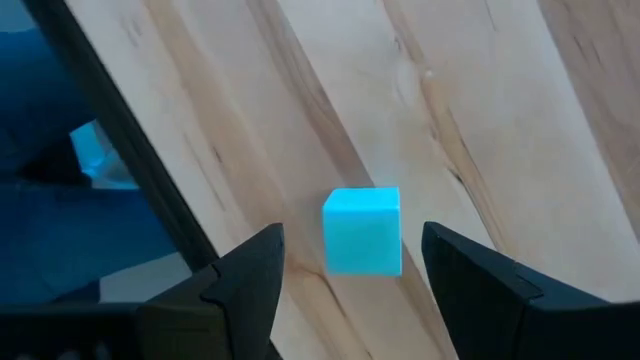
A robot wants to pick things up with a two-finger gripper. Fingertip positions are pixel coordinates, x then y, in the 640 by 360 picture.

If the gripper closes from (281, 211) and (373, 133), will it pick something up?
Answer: No

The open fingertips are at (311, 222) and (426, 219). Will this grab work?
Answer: Yes

